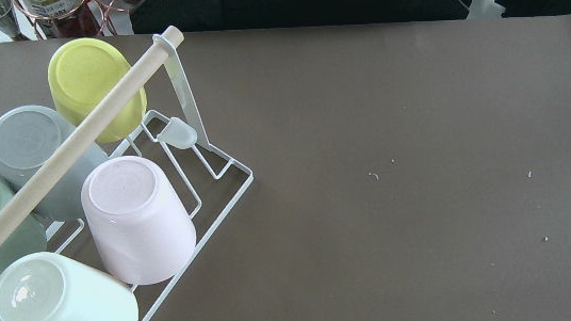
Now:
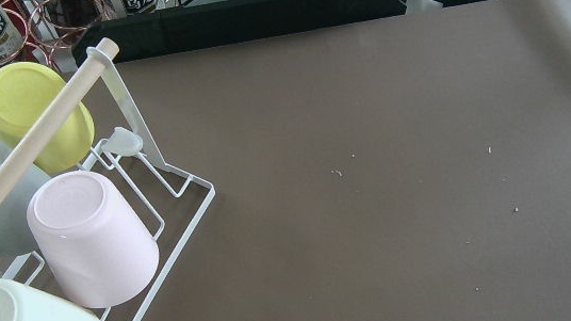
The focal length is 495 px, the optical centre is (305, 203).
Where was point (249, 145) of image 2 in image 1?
[292, 135]
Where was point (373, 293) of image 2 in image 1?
[392, 301]
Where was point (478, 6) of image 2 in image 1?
[543, 21]
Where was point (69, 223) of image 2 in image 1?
[121, 209]
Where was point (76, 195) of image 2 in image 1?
[129, 182]
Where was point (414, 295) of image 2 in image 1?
[432, 309]
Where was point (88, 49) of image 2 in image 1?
[155, 35]
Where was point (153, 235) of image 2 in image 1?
[190, 214]
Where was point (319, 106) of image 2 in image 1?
[366, 104]
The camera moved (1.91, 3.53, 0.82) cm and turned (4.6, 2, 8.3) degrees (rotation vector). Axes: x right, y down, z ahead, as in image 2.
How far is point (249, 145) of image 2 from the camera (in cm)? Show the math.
Match in image 1: (292, 135)
Lens distortion: small
With the camera's turn undone = (292, 135) rotated by (-4.6, -2, -8.3) degrees = (268, 179)
Shift in y = 179 - 145 = 34 px
Pixels from centre = 179 - 203 = -24 px
Depth = (focal length * move down - pixels from centre * move ahead) / shift = (495 * 3.53 - (-24) * 0.82) / 34 = (1747.35 - (-19.68)) / 34 = 1767.03 / 34 = 52.0 cm
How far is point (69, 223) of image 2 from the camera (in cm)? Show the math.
Match in image 1: (121, 209)
Lens distortion: small
With the camera's turn undone = (121, 209) rotated by (-4.6, -2, -8.3) degrees = (106, 277)
Shift in y = 277 - 223 = 54 px
Pixels from centre = 277 - 203 = 74 px
Depth = (focal length * move down - pixels from centre * move ahead) / shift = (495 * 3.53 - 74 * 0.82) / 54 = (1747.35 - 60.68) / 54 = 1686.67 / 54 = 31.2 cm
